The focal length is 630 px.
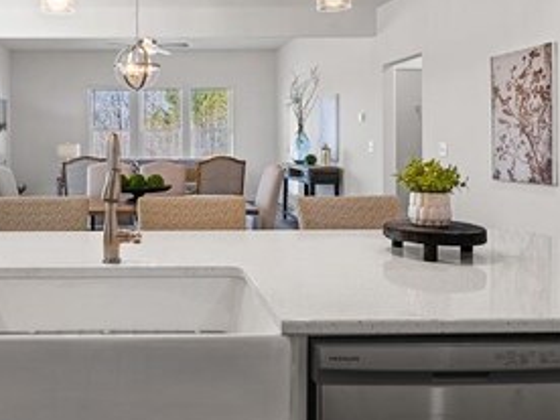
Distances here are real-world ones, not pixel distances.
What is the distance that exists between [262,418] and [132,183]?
134 inches

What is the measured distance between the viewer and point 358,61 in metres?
6.95

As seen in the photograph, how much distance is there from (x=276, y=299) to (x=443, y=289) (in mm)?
398

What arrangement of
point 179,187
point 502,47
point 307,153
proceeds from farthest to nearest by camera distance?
1. point 307,153
2. point 179,187
3. point 502,47

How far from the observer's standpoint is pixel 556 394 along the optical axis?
4.33ft

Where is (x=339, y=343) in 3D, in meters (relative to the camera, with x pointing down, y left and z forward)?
(0.25, -0.10, 1.26)

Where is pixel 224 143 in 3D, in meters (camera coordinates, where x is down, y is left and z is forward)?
(-1.07, 0.92, 9.92)

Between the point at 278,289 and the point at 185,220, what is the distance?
1.38m

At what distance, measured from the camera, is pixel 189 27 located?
19.7 ft

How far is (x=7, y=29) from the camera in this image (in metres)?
5.56

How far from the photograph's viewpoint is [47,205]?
2.70 metres

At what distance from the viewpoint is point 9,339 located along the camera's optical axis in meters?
1.08

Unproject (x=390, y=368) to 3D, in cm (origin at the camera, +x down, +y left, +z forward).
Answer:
(29, -19, 126)

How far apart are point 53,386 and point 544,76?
3511 mm

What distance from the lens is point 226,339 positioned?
46.1 inches

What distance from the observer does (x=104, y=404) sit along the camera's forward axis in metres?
1.15

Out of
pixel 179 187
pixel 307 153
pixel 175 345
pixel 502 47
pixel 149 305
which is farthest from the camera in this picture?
pixel 307 153

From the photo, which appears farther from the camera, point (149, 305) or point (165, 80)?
point (165, 80)

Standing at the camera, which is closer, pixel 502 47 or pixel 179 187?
pixel 502 47

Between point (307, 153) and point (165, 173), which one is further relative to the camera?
point (307, 153)

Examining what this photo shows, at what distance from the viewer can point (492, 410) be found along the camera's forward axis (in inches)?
51.4

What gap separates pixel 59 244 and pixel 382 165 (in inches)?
188

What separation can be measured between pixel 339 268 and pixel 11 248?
100cm
